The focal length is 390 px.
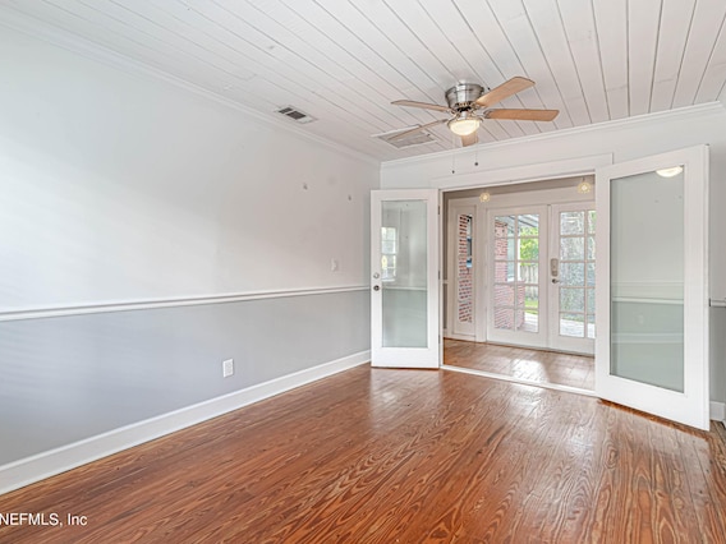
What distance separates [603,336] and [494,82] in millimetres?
2294

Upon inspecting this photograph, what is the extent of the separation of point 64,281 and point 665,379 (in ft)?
13.8

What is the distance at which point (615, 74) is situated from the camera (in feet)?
8.59

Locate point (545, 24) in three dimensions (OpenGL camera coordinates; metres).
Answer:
(0.97, 1.32, -2.08)

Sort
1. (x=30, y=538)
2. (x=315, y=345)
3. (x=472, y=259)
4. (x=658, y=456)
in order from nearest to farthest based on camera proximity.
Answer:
(x=30, y=538), (x=658, y=456), (x=315, y=345), (x=472, y=259)

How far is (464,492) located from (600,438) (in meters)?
1.24

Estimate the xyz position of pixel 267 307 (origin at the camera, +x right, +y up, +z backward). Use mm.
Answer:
(-847, -312, -3412)

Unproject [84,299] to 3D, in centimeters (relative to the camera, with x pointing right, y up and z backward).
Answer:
(-164, -16, -225)

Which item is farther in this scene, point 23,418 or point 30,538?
point 23,418

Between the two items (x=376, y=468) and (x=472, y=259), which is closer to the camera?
(x=376, y=468)

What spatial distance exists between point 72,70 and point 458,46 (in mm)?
2240

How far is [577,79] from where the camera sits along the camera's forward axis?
2690 mm

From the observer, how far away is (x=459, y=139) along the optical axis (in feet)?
13.0

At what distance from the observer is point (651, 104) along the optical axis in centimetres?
306

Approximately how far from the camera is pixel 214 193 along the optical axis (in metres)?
2.95

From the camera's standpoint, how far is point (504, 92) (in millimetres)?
2304

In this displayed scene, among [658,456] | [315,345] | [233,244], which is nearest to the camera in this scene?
[658,456]

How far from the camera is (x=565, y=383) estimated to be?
3871 mm

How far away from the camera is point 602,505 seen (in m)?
1.92

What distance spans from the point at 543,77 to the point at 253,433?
3.16 m

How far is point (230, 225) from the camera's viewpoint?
121 inches

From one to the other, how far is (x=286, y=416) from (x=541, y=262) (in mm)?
4163

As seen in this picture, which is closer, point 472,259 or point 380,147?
point 380,147
